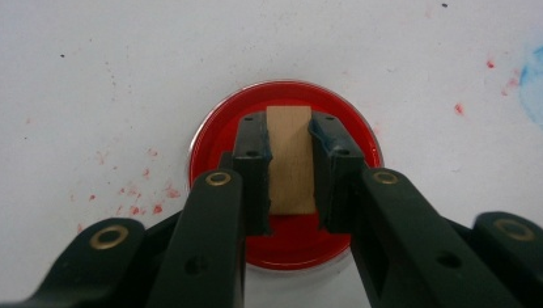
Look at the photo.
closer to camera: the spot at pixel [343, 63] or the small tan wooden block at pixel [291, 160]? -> small tan wooden block at pixel [291, 160]
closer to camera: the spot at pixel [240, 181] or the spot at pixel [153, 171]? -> spot at pixel [240, 181]
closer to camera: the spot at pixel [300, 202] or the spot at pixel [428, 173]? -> spot at pixel [300, 202]
